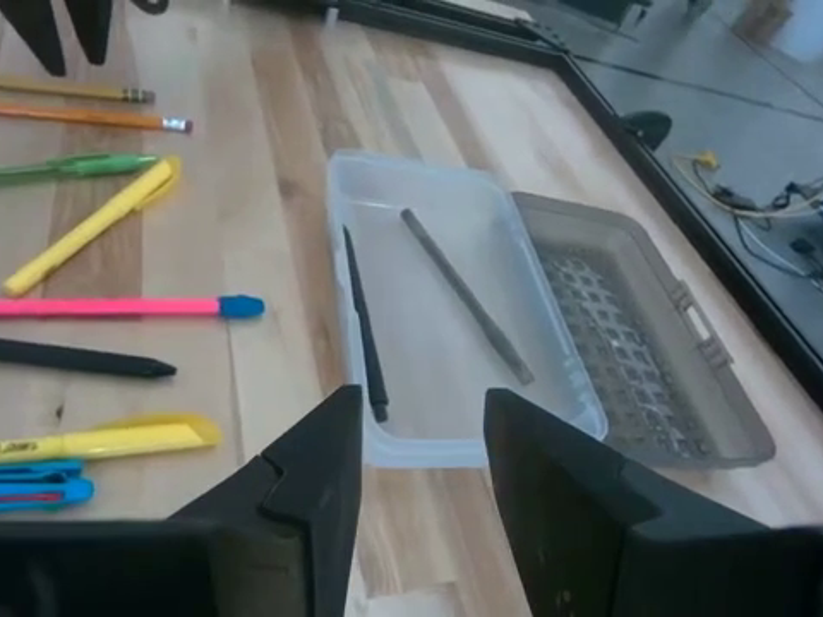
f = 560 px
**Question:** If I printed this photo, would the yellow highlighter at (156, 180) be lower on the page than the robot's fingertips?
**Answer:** No.

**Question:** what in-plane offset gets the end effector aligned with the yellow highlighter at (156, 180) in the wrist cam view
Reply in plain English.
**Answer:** Needs 14.2 cm left and 1.2 cm up to point at the yellow highlighter at (156, 180).

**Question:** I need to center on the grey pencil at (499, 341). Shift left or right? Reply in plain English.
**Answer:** right

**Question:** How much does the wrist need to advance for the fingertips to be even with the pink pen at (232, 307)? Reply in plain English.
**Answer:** 18.2 cm or so.

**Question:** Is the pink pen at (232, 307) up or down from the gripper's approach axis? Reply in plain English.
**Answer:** For pointing at the pink pen at (232, 307), the required vertical shift in the gripper frame is down.

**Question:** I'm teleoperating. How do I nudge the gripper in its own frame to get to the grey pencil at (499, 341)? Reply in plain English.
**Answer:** In the end effector's frame, the offset from the fingertips to the grey pencil at (499, 341) is 6.6 cm right, 8.2 cm down and 21.9 cm forward.

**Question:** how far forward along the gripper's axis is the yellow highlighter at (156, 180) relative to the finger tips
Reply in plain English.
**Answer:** 24.5 cm along the approach axis.

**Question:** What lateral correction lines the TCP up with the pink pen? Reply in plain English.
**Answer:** Just about 8.6 cm left.

